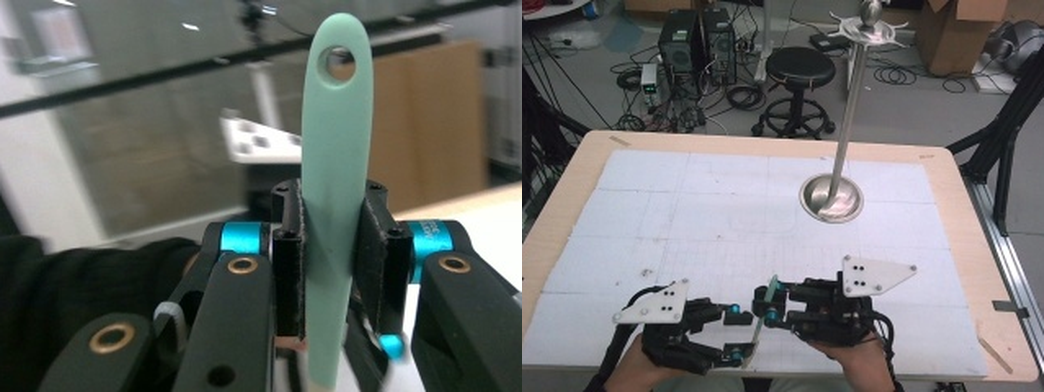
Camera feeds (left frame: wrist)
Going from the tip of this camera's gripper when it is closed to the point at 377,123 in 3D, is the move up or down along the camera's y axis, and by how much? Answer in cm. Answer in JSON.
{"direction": "up", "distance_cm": 37.5}

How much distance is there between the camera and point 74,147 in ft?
8.076

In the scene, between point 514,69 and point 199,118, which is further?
point 199,118

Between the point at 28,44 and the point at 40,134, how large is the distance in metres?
0.518

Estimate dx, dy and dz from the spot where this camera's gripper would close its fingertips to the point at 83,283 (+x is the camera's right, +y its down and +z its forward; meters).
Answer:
(-0.179, 0.073, 0.226)

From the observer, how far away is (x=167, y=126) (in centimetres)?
242.5

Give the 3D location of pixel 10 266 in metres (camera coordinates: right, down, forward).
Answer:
(-0.233, 0.066, 0.350)

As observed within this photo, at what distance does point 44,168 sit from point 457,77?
246.1cm

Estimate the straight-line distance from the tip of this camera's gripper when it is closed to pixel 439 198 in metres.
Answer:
1.987

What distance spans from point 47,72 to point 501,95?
2.555 metres

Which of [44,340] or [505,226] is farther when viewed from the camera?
[505,226]

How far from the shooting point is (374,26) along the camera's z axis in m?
1.063

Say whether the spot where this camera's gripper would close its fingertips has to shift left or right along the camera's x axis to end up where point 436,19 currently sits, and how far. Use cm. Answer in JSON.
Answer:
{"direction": "right", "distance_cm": 52.7}

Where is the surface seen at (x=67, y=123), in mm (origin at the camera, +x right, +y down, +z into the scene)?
(-1251, -473, 2409)

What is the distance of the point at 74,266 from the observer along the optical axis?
13.65 inches

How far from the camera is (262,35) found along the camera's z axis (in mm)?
1077

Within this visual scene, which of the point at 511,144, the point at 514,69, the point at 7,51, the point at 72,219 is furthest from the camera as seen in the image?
the point at 72,219

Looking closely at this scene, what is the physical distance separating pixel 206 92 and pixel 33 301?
7.181 feet

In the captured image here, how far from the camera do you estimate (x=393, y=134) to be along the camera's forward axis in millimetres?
1763

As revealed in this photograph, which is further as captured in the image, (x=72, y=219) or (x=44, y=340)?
(x=72, y=219)

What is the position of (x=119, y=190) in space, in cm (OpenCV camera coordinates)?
(-97.5, -4.0, 255.7)

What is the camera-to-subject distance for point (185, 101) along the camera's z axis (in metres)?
2.387

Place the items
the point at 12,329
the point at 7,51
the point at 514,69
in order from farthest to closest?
1. the point at 7,51
2. the point at 514,69
3. the point at 12,329

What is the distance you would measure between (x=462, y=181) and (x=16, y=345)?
1.989 metres

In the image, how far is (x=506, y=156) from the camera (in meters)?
1.937

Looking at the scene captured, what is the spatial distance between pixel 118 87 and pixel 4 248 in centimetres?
87.9

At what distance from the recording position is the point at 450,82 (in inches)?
65.51
